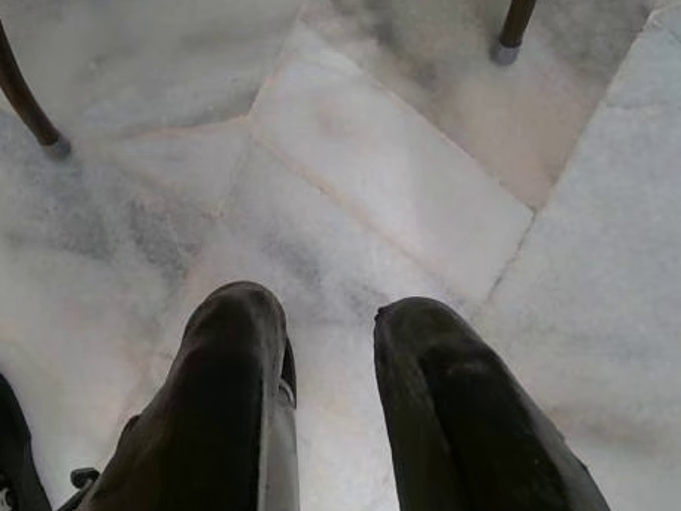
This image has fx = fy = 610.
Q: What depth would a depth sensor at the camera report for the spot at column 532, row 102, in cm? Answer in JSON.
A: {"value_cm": 64.2}
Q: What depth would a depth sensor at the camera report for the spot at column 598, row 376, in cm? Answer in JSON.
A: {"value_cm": 64.8}
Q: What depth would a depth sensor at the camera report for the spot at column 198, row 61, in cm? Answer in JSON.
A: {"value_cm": 62.3}
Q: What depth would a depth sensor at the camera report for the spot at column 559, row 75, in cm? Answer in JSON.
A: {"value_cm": 64.4}
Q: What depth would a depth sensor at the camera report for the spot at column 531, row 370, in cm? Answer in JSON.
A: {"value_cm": 64.2}
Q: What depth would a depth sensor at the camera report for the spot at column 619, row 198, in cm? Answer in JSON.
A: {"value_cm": 64.9}
